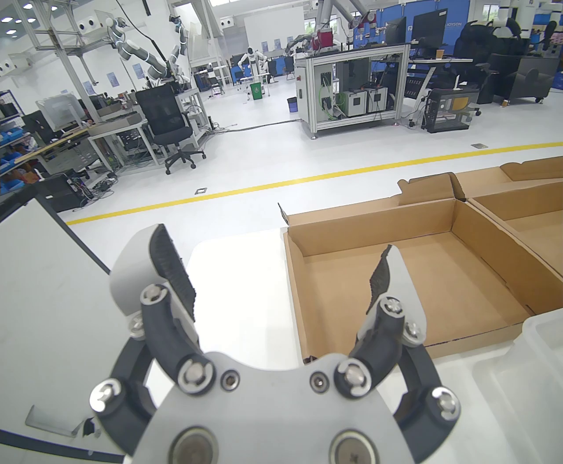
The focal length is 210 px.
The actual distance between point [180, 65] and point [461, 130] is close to 15 ft.
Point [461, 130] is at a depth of 8 ft.
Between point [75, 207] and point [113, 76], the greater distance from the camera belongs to point [113, 76].
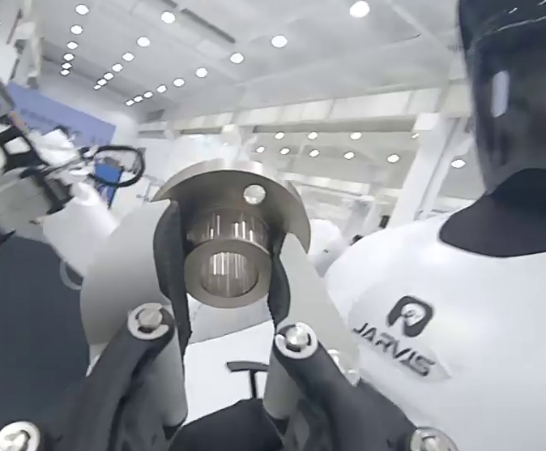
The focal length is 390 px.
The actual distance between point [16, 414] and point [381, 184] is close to 24 ft.
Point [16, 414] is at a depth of 4 ft.
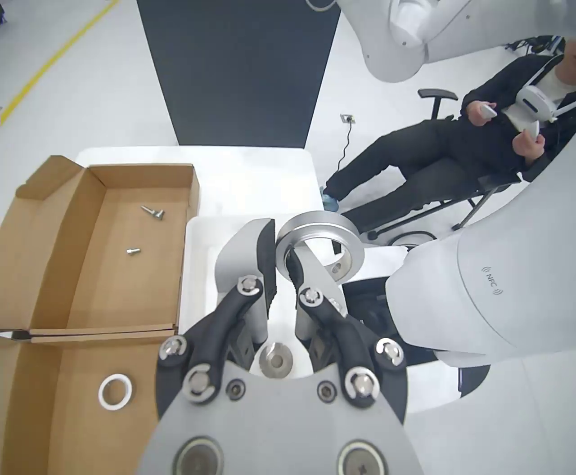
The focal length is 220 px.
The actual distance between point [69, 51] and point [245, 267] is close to 11 ft.
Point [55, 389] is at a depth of 1 ft.
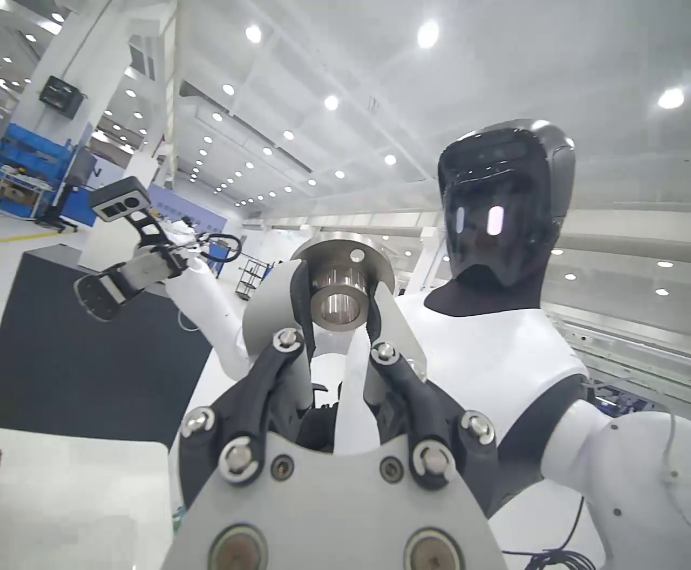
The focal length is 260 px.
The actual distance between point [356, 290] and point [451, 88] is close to 16 ft.
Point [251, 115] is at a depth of 20 ft.
